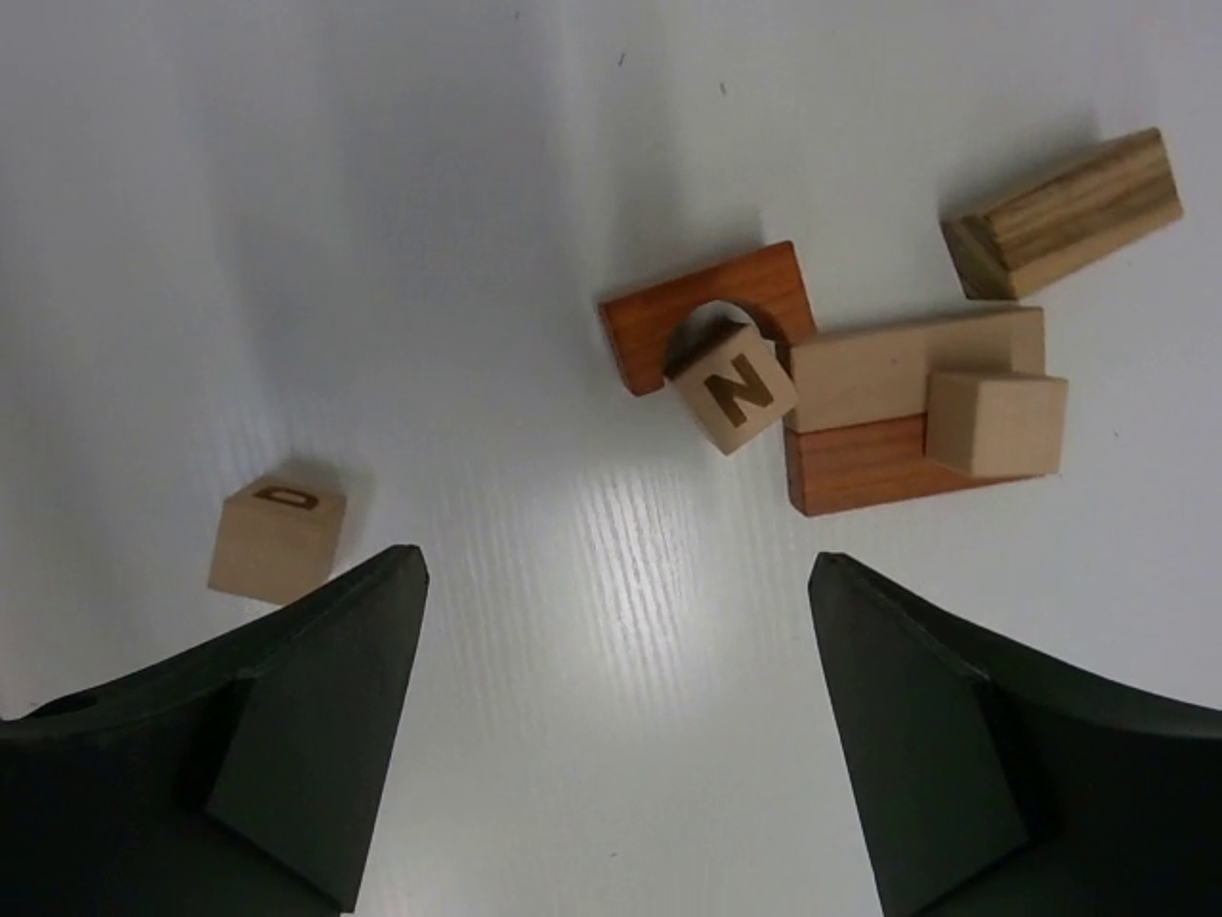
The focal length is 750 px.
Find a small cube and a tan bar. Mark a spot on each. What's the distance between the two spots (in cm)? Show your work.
Small cube: pixel (993, 425), depth ≈ 22.5 cm
Tan bar: pixel (888, 369), depth ≈ 24.9 cm
Offset across the image ≈ 3.1 cm
Depth offset = 24.9 - 22.5 = 2.4 cm
Total distance = √(offset across the image² + depth offset²) = √(3.1² + 2.4²) = 3.9 cm
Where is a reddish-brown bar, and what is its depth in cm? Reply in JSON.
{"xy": [860, 472], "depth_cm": 25.6}
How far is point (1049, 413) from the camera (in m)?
0.226
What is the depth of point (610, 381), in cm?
25.4
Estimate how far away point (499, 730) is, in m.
0.277
